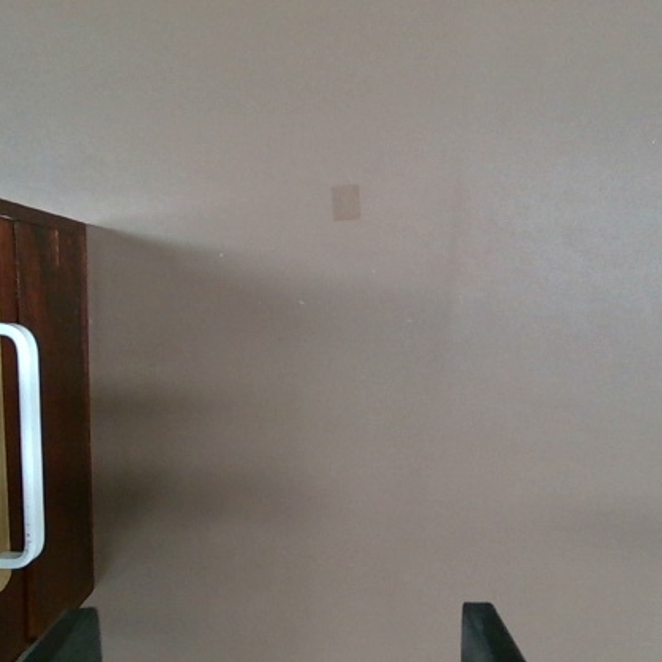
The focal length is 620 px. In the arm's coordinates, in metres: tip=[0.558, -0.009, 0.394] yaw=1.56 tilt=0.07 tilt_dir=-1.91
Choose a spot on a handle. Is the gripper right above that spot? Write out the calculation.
Handle: at (27, 357)
Spot straight below the gripper: (334, 384)
Offset right in the picture ≈ -0.198 m
Offset up in the picture ≈ 0.039 m
Picture right, in the arm's axes = (cos(yaw), sin(yaw)) = (cos(1.56), sin(1.56)) = (0.011, 1.000)
Picture up, in the arm's axes = (-sin(yaw), cos(yaw)) = (-1.000, 0.011)
Move = offset right × picture right + offset up × picture up = -0.198 × (0.011, 1.000) + 0.039 × (-1.000, 0.011) = (-0.041, -0.198) m
New position = tip + move = (0.558, -0.009) + (-0.041, -0.198) = (0.517, -0.207) m
Length of the move = √((-0.041)² + (-0.198)²) = 0.202 m
Lined up (within 0.02 m)? 0.202 ≥ 0.02, so no
